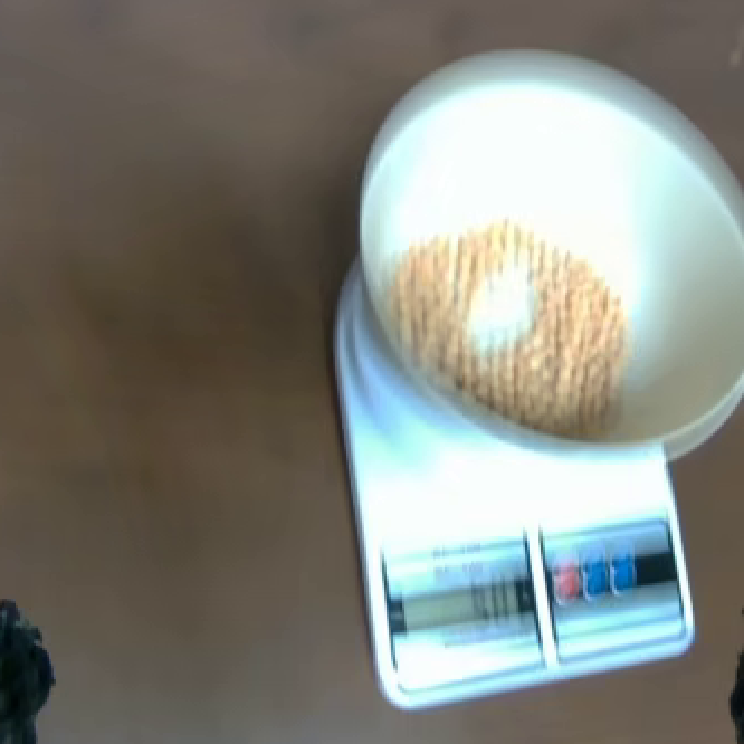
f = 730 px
need to line up on the bowl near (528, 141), how much each way
No need to be exact. 2 inches to the right, 1 inch up
What is the separation between the fingertips and the scale near (521, 550)? No need to be exact. 9 inches
How far to go forward till I'm level with the bowl? No need to be exact. 11 inches
